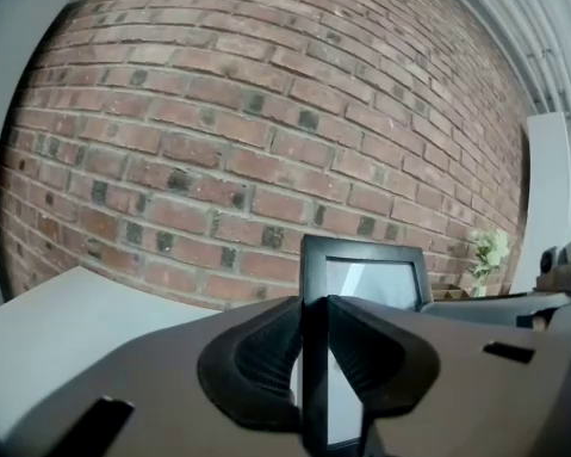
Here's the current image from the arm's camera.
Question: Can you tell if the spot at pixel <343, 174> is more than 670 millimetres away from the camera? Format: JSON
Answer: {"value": false}

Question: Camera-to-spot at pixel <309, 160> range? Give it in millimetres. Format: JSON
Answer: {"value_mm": 320}

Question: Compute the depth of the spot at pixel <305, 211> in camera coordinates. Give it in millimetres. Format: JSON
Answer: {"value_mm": 336}

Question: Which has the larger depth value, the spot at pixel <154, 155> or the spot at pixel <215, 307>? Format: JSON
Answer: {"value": "spot at pixel <215, 307>"}

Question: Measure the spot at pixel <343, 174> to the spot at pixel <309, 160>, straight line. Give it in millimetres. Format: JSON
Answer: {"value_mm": 77}

